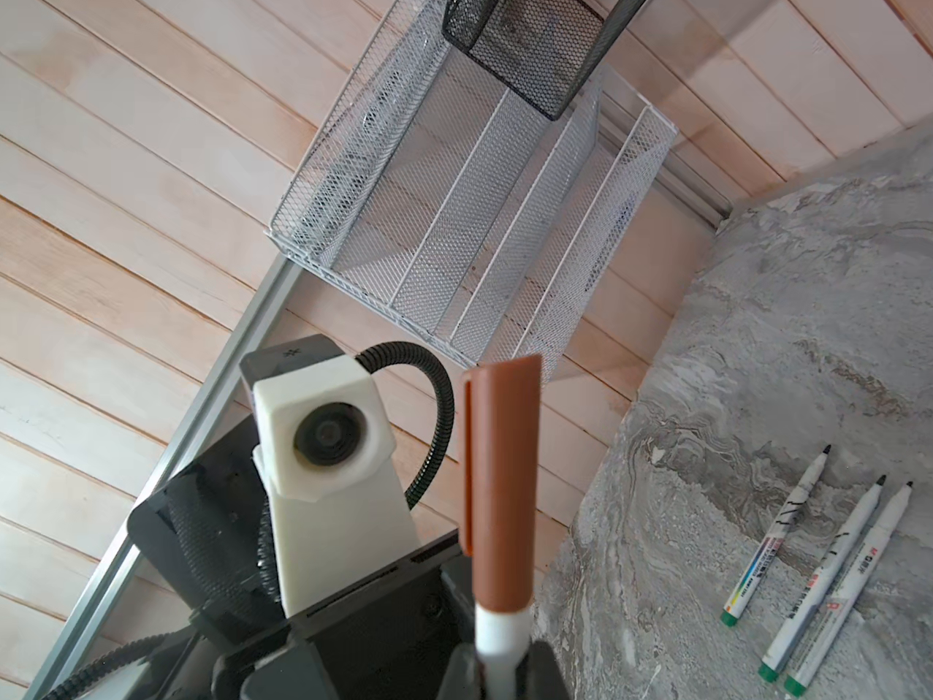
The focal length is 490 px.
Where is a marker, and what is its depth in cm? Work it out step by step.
Position in the image: (733, 608)
Opposite edges: (725, 623), (828, 445)
Size in pixels = sqrt((828 - 725)**2 + (623 - 445)**2) = 206 px
Actual size ~ 13.9 cm
Depth = focal length * actual size / size in pixels = 490 * 13.9 / 206 = 33.1 cm
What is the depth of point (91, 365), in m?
0.54
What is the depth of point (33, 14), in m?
0.51
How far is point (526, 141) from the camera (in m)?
0.55
